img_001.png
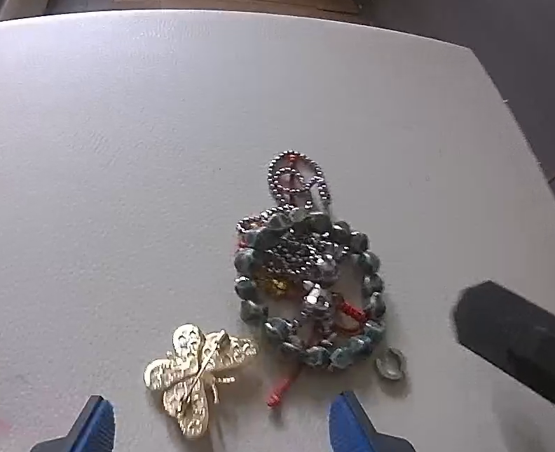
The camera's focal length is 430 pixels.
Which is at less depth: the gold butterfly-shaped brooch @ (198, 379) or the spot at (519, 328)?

The spot at (519, 328)

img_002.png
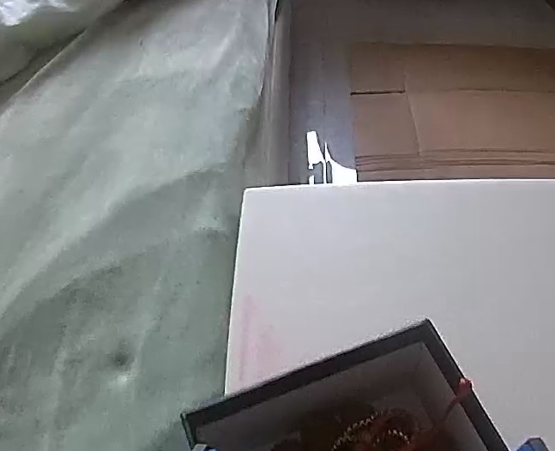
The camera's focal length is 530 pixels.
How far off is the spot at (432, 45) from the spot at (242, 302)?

Approximately 1.251 meters

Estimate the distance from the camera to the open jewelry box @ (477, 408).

Approximately 0.175 meters

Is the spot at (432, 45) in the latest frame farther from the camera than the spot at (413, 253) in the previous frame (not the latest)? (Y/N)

Y

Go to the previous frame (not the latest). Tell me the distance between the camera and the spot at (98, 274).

Approximately 0.153 meters

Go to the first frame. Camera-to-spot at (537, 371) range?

Approximately 0.085 meters

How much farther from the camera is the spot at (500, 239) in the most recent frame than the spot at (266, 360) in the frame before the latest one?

0.144 meters

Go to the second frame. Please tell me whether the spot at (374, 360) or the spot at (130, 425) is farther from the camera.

The spot at (130, 425)

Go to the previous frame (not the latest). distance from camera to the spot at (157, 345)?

Approximately 0.146 meters

